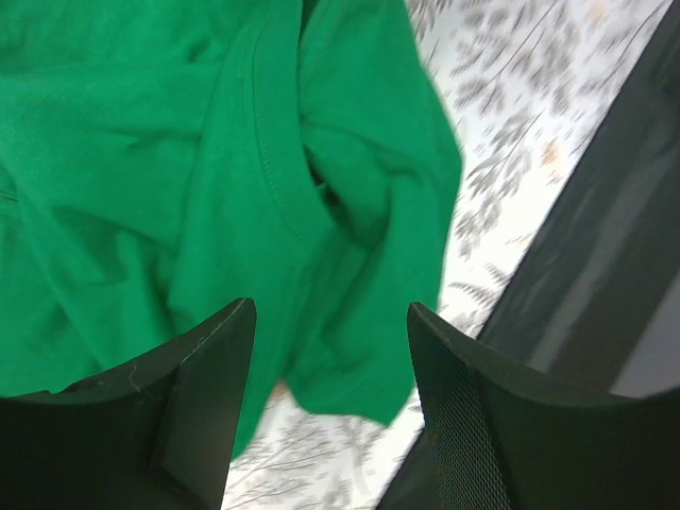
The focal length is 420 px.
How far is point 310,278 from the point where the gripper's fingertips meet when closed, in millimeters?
67

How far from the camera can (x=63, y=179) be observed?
18.2 centimetres

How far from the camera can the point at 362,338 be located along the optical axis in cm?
22.7

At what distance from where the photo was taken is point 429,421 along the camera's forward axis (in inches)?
4.41

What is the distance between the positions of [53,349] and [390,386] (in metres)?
0.190

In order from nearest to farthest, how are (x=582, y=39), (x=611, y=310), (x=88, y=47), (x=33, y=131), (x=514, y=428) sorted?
(x=514, y=428) → (x=33, y=131) → (x=88, y=47) → (x=582, y=39) → (x=611, y=310)

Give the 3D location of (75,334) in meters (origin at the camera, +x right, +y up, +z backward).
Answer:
(-0.140, -0.041, -0.226)

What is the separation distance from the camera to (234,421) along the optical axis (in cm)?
12.2

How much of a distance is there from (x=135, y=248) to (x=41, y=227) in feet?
0.139

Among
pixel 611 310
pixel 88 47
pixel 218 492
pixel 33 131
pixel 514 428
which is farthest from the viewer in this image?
pixel 611 310

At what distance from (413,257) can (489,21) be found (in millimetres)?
169

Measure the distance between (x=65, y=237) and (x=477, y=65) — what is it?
0.840 ft

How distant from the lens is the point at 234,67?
0.619 ft

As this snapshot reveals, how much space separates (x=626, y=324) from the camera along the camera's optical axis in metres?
0.310

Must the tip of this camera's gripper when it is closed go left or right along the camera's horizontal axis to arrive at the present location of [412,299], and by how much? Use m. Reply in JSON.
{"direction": "right", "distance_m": 0.043}

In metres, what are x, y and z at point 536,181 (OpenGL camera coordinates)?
(0.139, 0.053, -0.281)

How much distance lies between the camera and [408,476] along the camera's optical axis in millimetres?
290

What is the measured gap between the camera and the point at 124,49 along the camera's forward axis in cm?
21.7

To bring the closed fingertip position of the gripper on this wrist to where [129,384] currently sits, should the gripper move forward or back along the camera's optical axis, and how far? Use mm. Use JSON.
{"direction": "back", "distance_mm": 76}

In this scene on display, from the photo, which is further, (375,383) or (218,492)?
(375,383)

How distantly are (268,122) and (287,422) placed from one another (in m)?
0.184

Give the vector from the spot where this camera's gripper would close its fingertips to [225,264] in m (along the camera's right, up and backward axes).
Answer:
(-0.051, 0.015, -0.056)

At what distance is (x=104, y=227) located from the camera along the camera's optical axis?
20.4 centimetres

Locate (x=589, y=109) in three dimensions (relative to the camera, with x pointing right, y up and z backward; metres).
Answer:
(0.177, 0.102, -0.282)

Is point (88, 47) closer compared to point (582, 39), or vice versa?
point (88, 47)

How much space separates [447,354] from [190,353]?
0.190 feet
